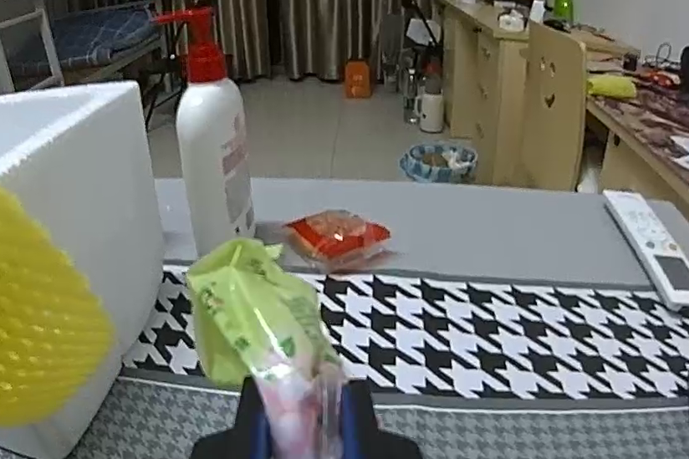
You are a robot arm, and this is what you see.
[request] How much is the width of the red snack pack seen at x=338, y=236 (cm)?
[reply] 7
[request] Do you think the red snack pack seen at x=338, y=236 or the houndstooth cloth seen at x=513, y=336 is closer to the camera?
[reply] houndstooth cloth
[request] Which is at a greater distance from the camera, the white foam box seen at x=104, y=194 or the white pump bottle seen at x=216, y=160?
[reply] white pump bottle
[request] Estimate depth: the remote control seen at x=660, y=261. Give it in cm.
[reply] 36
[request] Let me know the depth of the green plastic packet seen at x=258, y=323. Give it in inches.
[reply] 5
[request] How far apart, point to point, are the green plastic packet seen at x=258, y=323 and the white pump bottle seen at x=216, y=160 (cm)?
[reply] 25
